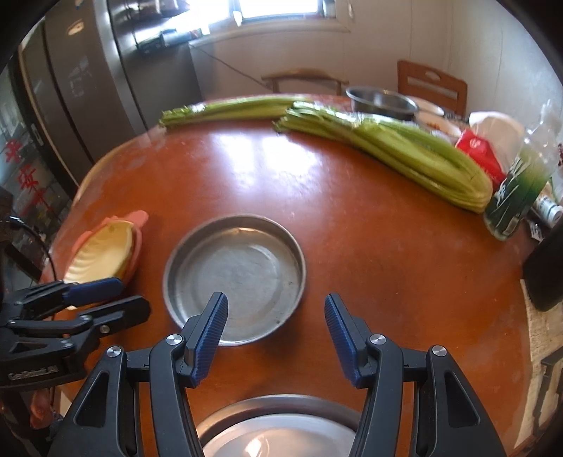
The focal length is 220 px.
What's the distance from my viewpoint to the yellow shell-shaped plate (inches)? No need to be exact. Digits only. -> 9
Give me the depth of the spot at pixel column 291, row 401. [inches] No need to be exact. Digits only. -> 4
